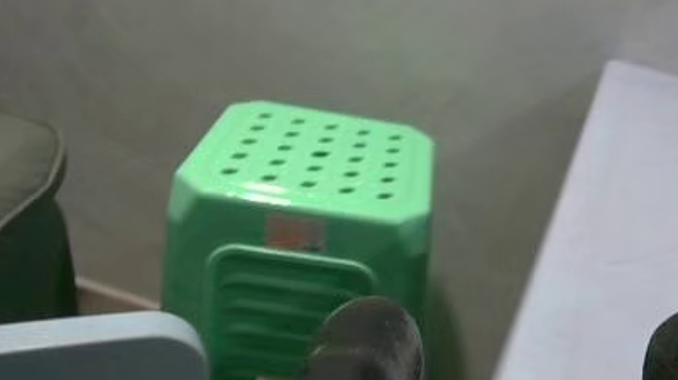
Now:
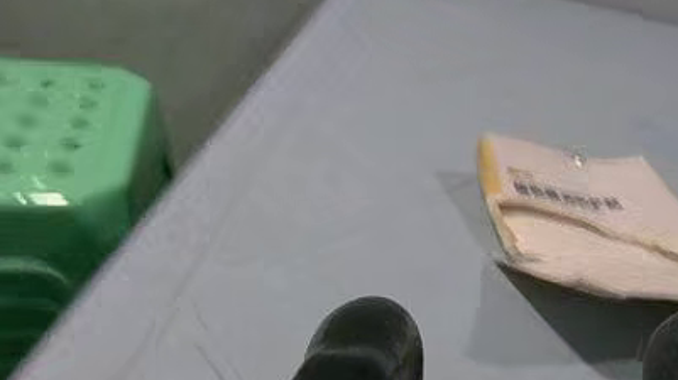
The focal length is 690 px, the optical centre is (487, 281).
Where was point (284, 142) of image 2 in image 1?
[609, 192]
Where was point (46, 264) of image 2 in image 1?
[366, 266]
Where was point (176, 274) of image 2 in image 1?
[575, 262]
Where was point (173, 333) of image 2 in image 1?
[586, 294]
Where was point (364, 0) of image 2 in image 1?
[622, 93]
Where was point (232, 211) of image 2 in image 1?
[593, 231]
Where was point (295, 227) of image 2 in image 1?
[635, 246]
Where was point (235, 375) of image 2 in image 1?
[630, 323]
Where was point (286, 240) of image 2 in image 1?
[632, 253]
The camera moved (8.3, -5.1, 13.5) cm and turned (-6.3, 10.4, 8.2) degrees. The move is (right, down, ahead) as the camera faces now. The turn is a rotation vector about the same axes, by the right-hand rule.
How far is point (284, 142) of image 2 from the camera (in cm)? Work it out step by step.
Match in image 1: (609, 192)
Lens distortion: small
With the camera's turn undone = (609, 192) rotated by (6.3, -10.4, -8.2) degrees = (465, 107)
Parallax in x = 465 − 284 = 181 px
Pixels from centre = 465 − 487 = -22 px
Depth = (focal length × move right − pixels from centre × move ahead) ÷ parallax = (690 × 8.3 − (-22) × 13.5) ÷ 181 = (5727 − (-297)) ÷ 181 = 6024 ÷ 181 = 33.3 cm
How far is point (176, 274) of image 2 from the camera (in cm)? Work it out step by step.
Match in image 1: (575, 262)
Lens distortion: small
With the camera's turn undone = (575, 262) rotated by (6.3, -10.4, -8.2) degrees = (441, 182)
Parallax in x = 441 − 176 = 265 px
Pixels from centre = 441 − 487 = -46 px
Depth = (focal length × move right − pixels from centre × move ahead) ÷ parallax = (690 × 8.3 − (-46) × 13.5) ÷ 265 = (5727 − (-621)) ÷ 265 = 6348 ÷ 265 = 24.0 cm
